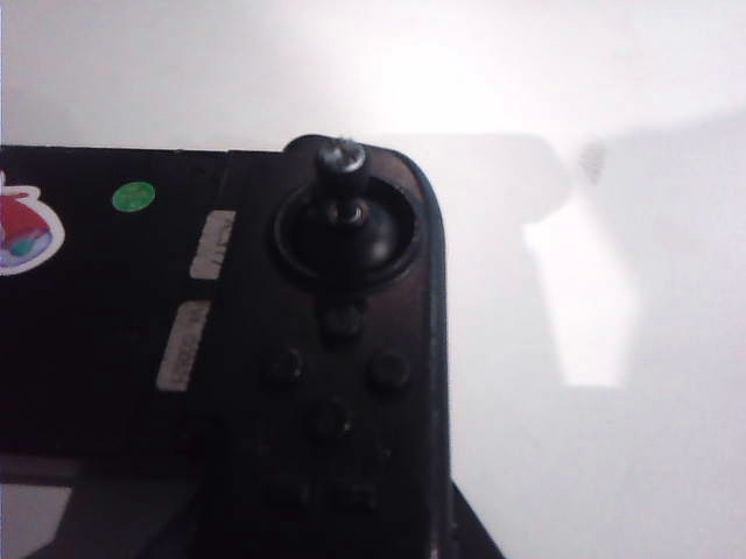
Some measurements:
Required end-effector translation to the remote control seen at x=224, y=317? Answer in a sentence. That's 2.0cm left, 2.5cm up and 1.6cm forward.
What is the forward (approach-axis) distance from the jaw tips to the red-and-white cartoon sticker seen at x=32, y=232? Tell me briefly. 4.5cm ahead.
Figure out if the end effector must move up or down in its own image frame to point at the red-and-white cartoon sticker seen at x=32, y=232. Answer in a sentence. The gripper should go up.
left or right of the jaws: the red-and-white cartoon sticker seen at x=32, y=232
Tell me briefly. My answer: left.
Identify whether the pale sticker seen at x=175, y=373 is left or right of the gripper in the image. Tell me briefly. The pale sticker seen at x=175, y=373? left.
